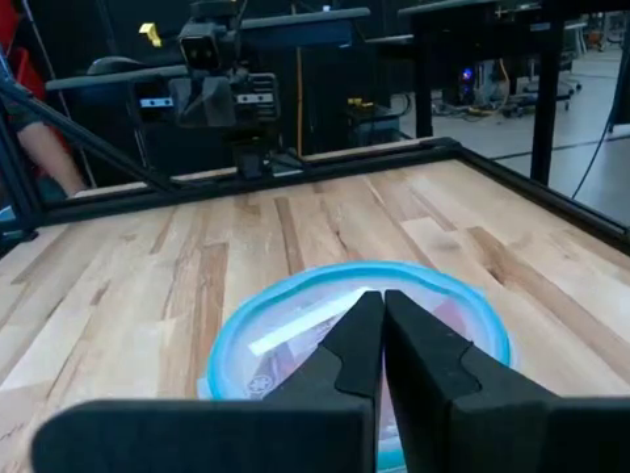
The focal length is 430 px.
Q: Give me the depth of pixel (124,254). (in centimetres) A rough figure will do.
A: About 57 cm.
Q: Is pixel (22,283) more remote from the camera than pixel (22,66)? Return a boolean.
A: False
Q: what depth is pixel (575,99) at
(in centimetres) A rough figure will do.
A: About 347 cm.
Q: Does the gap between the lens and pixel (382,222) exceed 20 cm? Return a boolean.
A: True
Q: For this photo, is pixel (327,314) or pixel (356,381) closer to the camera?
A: Pixel (356,381).
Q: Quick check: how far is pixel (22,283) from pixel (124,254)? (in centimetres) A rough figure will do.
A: About 12 cm.
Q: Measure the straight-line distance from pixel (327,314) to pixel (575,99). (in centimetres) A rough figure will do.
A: About 407 cm.
